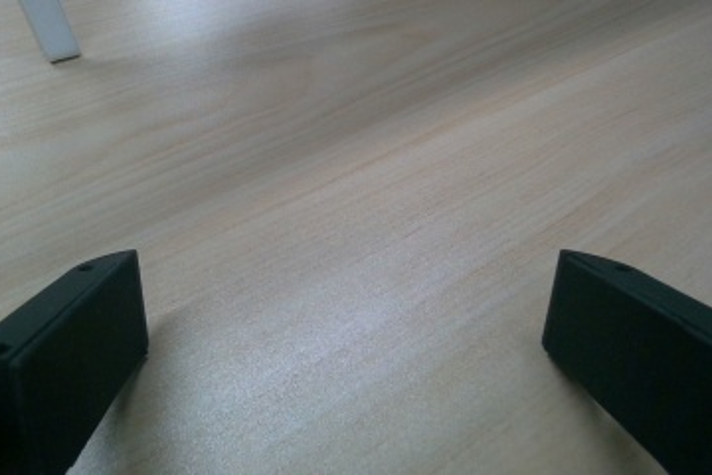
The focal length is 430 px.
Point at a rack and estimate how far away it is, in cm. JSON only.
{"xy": [52, 30], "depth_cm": 21.6}
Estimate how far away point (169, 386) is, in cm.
10.5
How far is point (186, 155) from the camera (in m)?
0.178
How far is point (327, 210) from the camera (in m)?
0.159
